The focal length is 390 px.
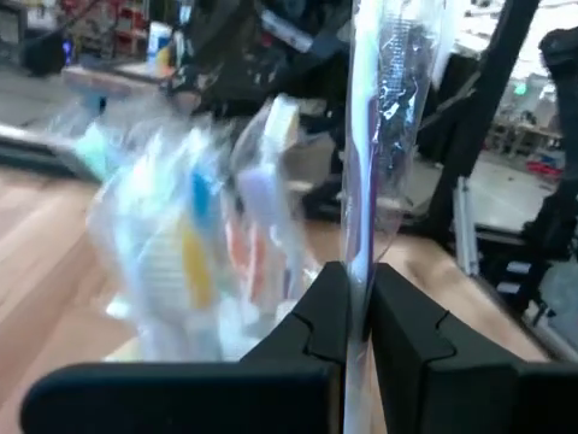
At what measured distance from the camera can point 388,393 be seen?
7.6cm

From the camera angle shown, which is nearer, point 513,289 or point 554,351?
point 554,351

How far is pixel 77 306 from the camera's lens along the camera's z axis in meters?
0.315

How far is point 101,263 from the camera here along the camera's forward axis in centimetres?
37.7

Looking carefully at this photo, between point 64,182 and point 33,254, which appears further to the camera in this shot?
point 64,182

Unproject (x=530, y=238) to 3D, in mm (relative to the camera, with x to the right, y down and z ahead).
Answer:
(444, 39, 681)

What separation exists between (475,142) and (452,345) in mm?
577

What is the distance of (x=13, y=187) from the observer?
0.478m

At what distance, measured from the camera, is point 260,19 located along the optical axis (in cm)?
33.4

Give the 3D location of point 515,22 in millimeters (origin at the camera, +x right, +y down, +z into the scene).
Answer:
(306, -263, 501)

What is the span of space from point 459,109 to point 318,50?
319mm

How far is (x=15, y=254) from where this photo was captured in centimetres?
35.9

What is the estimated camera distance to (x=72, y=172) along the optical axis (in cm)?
53.9

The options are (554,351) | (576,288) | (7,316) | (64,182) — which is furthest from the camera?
(576,288)

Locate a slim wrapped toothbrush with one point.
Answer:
[393,72]

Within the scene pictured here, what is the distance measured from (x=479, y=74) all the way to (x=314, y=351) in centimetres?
58.2

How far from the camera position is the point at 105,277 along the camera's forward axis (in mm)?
357

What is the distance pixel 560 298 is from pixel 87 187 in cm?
253.7
